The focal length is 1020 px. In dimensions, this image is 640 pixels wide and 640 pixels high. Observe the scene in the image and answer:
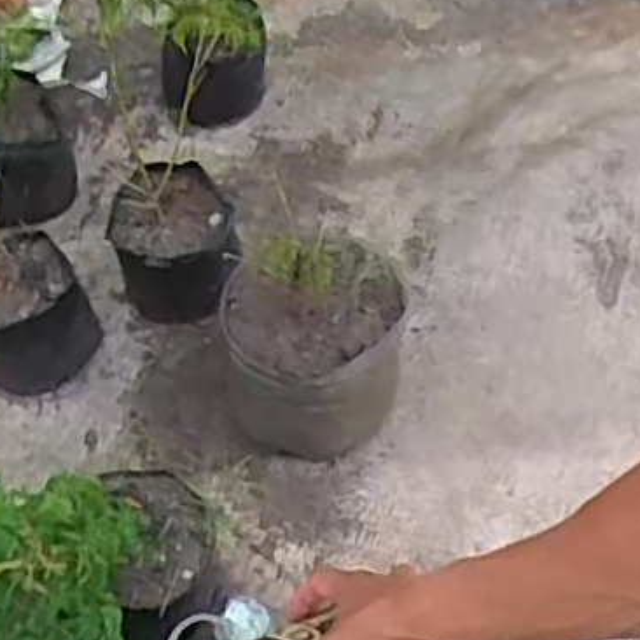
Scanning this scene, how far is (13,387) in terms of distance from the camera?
61.43 inches

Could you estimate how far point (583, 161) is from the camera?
71.30 inches

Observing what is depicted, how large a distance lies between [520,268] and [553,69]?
19.53 inches

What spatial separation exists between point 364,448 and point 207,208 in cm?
43.3

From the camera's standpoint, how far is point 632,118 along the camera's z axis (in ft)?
6.163

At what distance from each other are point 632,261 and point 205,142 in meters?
0.773

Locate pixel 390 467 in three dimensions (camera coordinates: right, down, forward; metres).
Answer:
(0.100, 0.209, 1.454)

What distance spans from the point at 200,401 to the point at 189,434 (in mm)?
58

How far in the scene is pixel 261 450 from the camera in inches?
57.02

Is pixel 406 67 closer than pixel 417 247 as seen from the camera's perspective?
No

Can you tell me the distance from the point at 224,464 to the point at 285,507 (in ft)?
0.350

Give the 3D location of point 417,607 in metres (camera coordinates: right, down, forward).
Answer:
(0.051, 0.151, 0.545)

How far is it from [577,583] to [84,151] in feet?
5.085

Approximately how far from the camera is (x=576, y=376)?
1543 mm

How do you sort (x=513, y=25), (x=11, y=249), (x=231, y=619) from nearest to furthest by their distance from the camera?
(x=231, y=619), (x=11, y=249), (x=513, y=25)

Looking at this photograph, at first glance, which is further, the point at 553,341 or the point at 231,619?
the point at 553,341

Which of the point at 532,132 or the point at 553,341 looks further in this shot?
the point at 532,132

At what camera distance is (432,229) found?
5.651ft

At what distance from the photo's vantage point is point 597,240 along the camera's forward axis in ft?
5.599

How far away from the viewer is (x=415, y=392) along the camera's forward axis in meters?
1.532

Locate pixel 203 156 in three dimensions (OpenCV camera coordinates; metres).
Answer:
(-0.210, -0.296, 1.853)

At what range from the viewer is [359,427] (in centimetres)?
140.4

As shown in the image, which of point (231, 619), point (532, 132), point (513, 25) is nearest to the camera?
point (231, 619)
